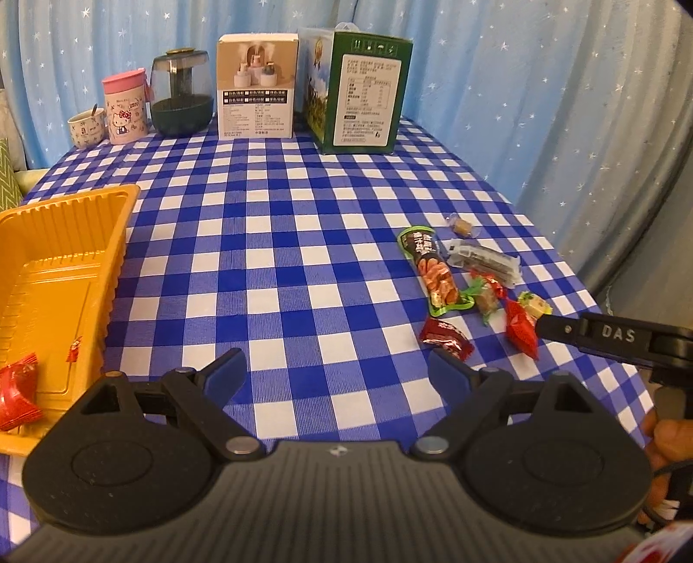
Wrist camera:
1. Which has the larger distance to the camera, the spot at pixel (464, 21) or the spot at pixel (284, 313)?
the spot at pixel (464, 21)
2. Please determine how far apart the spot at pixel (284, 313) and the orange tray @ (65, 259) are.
275 millimetres
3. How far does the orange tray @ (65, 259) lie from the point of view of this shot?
276 millimetres
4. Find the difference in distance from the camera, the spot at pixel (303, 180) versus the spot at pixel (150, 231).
102 millimetres
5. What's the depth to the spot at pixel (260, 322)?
268 millimetres
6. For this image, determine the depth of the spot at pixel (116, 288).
268 millimetres
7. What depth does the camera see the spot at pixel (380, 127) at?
493 millimetres
